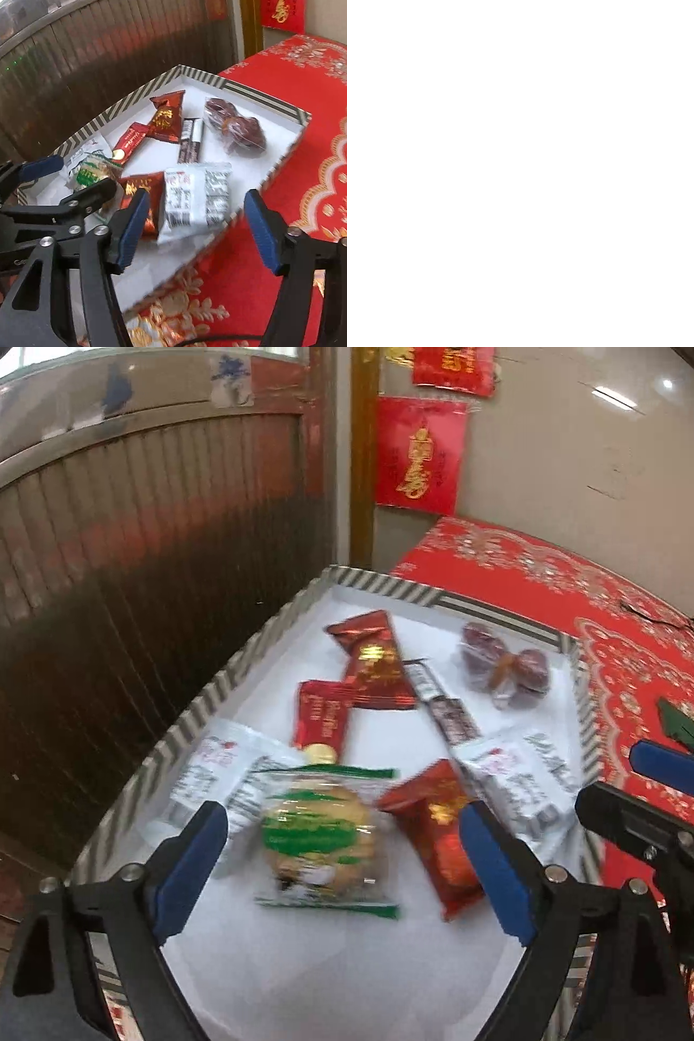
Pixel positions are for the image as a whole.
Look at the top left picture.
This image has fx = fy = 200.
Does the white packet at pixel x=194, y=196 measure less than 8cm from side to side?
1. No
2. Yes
2.
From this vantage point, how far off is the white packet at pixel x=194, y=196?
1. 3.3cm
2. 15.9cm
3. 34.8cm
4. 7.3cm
2.
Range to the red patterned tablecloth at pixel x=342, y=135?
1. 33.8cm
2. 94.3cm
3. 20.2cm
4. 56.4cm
3.
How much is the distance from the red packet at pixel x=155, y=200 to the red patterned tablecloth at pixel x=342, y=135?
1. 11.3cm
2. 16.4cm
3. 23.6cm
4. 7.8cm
3.
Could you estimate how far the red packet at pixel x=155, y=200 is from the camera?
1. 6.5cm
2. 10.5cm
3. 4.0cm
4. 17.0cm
4.
